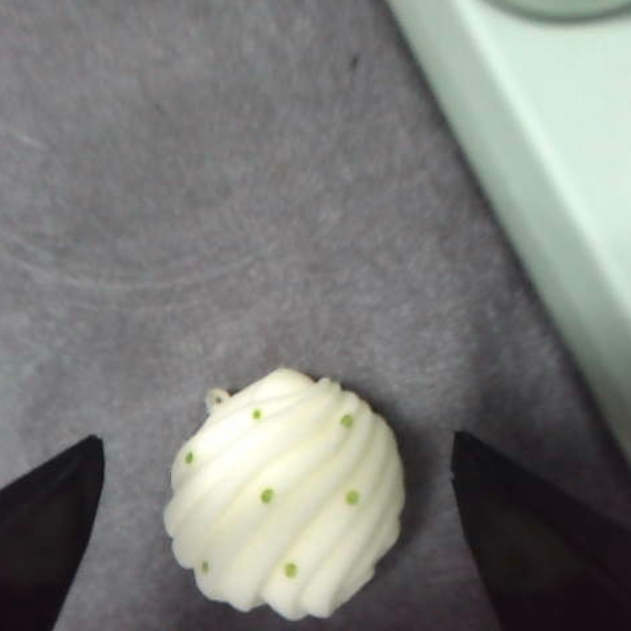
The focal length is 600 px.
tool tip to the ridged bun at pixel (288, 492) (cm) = 1.0
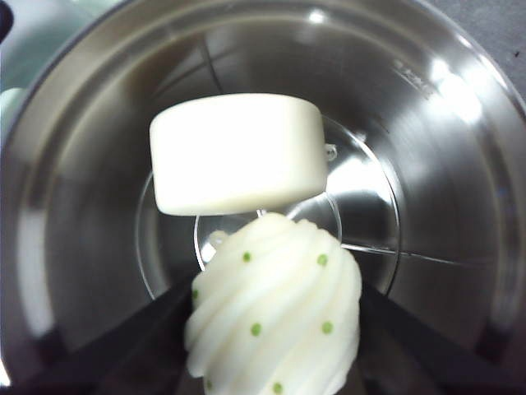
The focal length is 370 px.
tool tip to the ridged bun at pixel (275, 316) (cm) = 3.4
